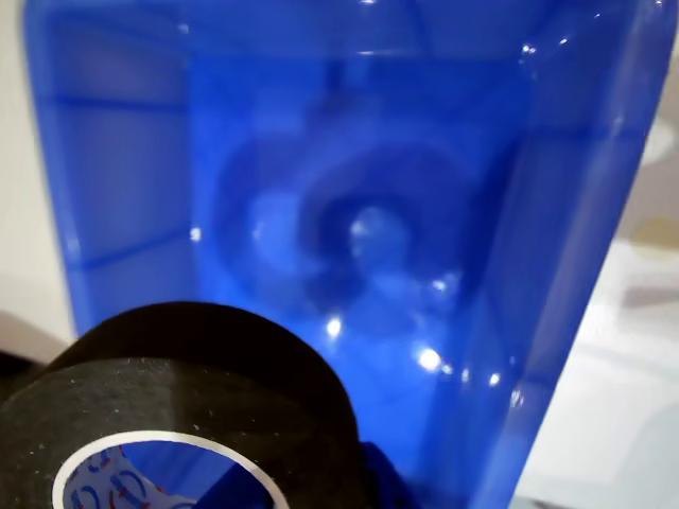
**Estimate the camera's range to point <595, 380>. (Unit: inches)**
approximately 5.9 in

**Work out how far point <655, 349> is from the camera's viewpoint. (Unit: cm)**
approximately 13.8 cm

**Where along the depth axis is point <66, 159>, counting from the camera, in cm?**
approximately 10.8 cm

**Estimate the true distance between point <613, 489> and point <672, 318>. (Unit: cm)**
approximately 9.1 cm

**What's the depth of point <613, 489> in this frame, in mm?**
approximately 166 mm

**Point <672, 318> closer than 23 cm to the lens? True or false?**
true

